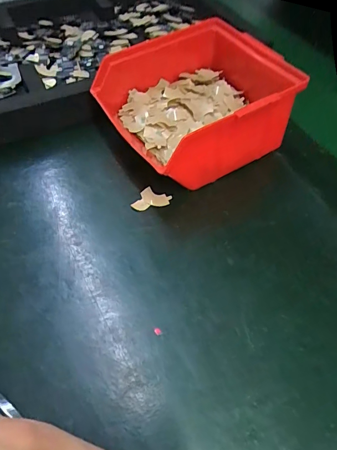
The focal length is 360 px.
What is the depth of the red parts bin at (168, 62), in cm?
29.7
